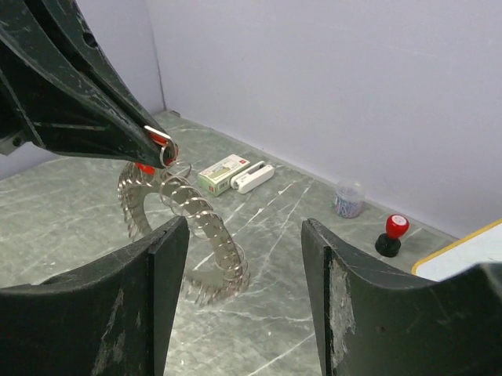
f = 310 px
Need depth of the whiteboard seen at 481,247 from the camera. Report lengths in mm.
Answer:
~458 millimeters
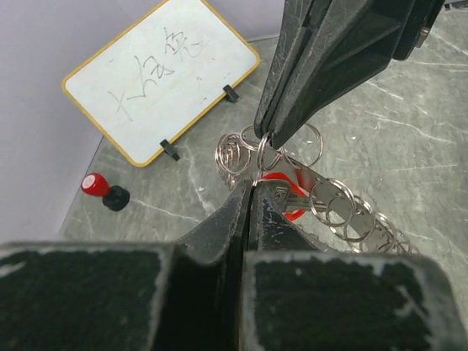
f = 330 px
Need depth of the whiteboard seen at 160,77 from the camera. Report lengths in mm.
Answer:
~587 millimeters
